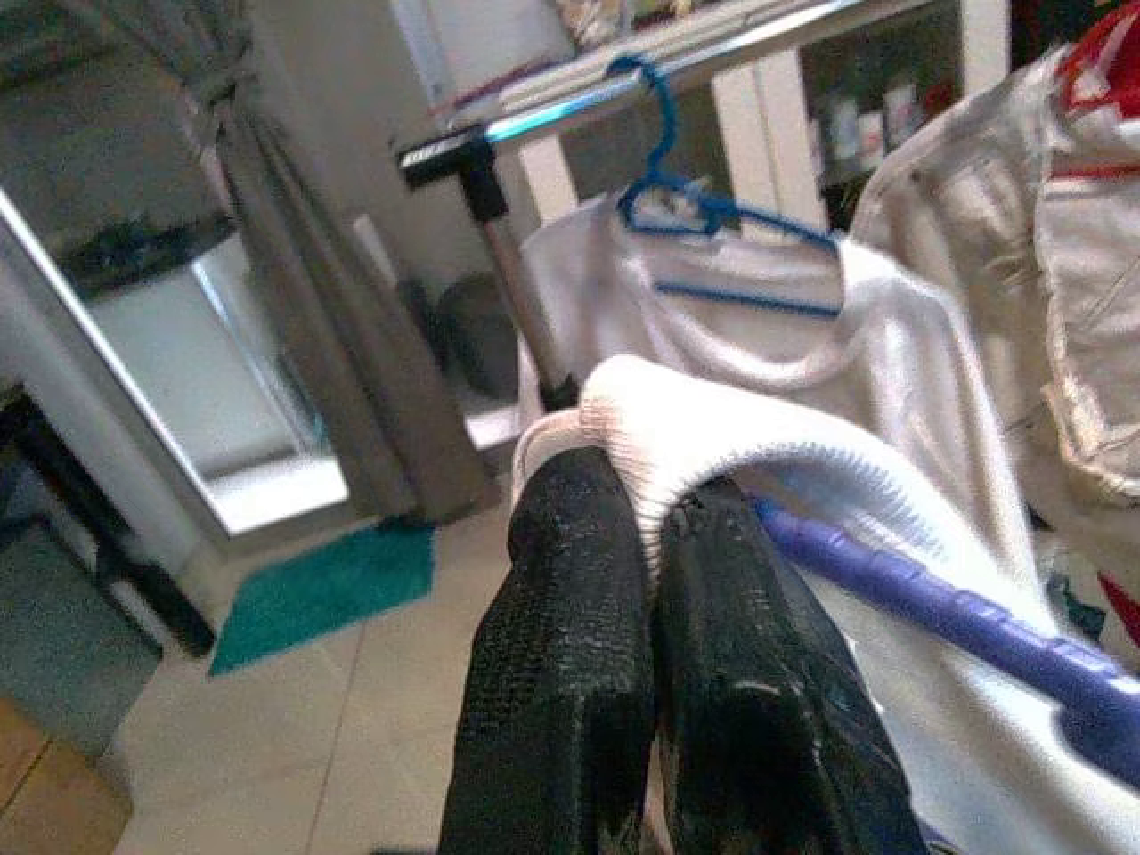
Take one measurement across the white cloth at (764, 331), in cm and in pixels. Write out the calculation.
Actual size ≈ 32.6 cm
Edge pixels: (538, 232), (998, 434)
Apparent size = √((998 - 538)² + (434 - 232)²) = 502 px
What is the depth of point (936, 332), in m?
0.41
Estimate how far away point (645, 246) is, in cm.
48.5
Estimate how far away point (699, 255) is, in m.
0.47
